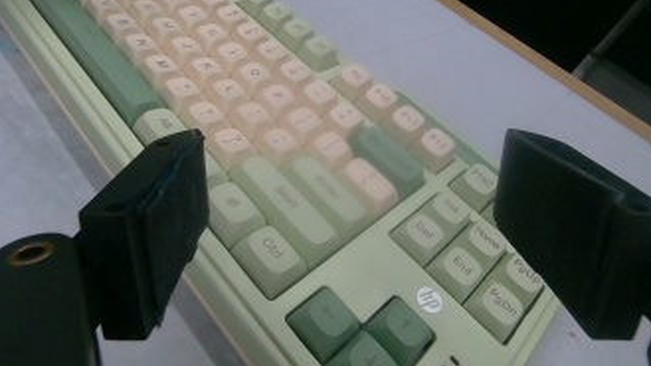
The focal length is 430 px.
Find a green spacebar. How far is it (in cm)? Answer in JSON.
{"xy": [133, 99], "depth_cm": 18.2}
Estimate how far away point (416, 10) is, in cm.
42.7
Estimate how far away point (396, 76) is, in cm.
32.4
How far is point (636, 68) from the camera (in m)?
1.399
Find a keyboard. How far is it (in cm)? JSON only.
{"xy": [361, 277], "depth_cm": 15.9}
